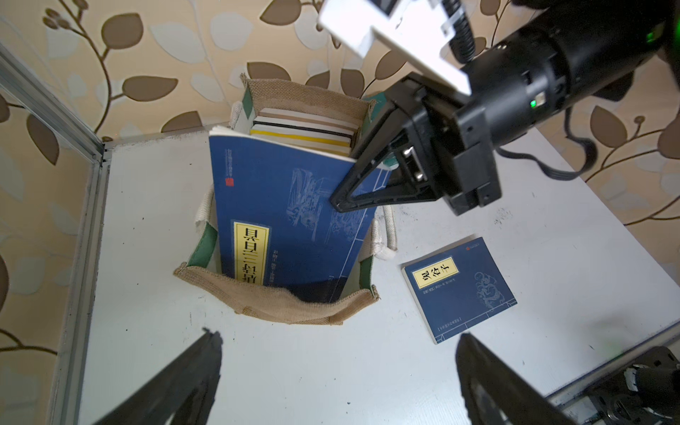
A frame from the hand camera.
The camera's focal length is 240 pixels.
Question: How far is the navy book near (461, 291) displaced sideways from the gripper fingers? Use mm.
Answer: Lining my fingers up with the navy book near (461, 291) takes a sideways move of 233 millimetres to the right.

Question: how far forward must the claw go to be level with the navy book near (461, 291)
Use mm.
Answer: Moving straight along its axis, the tool tip reaches the level of the navy book near (461, 291) after 274 millimetres.

